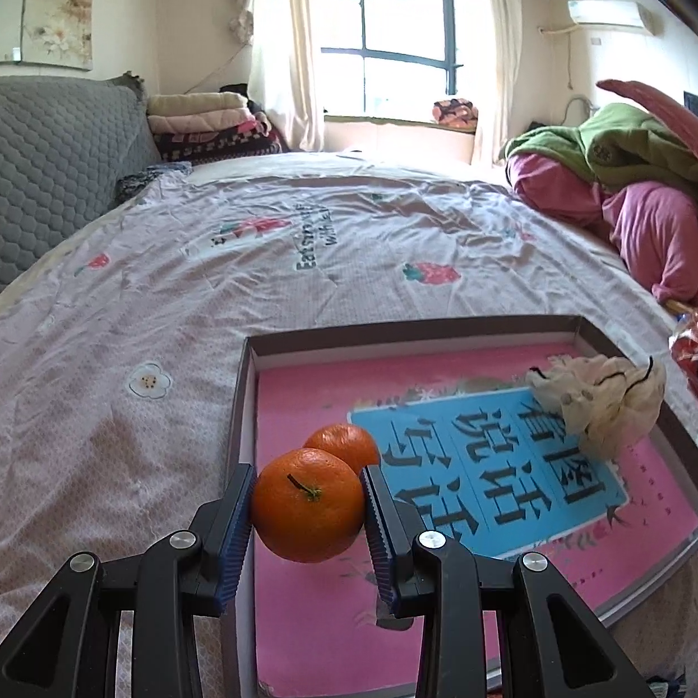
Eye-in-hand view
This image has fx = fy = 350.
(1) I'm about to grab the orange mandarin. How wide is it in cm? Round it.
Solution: 3 cm.
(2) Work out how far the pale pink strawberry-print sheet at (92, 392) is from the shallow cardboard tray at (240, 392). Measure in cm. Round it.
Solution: 13 cm.
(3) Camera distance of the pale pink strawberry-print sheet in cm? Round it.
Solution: 22 cm.
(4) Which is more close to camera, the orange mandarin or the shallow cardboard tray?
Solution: The orange mandarin.
